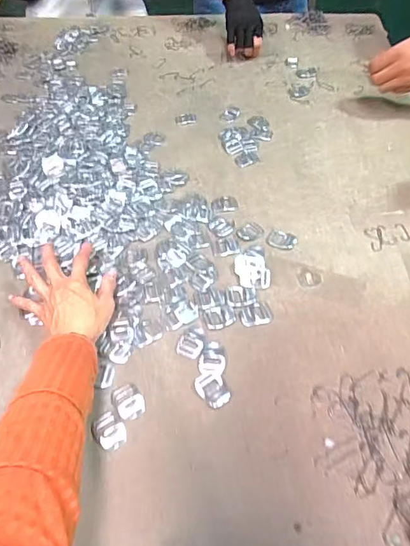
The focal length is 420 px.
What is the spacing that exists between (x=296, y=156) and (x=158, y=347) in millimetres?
420

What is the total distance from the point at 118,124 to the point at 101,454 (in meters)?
0.585

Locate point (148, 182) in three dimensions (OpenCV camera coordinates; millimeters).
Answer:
(-90, -145, 673)

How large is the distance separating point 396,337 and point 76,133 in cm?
62.9

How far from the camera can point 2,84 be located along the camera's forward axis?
0.902 meters

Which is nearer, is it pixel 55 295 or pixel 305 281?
pixel 55 295

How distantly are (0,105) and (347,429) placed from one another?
0.860 m

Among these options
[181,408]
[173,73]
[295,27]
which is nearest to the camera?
[181,408]

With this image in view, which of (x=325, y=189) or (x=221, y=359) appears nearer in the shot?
(x=221, y=359)

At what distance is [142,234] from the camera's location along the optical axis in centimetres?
60.7

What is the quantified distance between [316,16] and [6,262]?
3.140 feet

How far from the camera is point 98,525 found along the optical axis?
1.276 ft

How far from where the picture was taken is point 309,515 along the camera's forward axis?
15.49 inches

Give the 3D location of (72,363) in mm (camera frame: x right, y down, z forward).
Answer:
(-124, 85, 395)

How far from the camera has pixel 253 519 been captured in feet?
1.276

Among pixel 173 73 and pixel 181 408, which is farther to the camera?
pixel 173 73

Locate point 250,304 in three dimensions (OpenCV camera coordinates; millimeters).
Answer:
(58, 40, 534)

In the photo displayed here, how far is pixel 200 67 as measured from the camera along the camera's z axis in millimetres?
926

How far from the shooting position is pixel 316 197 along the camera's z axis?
0.659 meters

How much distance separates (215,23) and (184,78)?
258 millimetres

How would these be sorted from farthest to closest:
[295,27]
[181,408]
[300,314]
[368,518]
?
[295,27] > [300,314] > [181,408] > [368,518]

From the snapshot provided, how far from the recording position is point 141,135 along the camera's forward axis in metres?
0.765

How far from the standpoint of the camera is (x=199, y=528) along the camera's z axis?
385mm
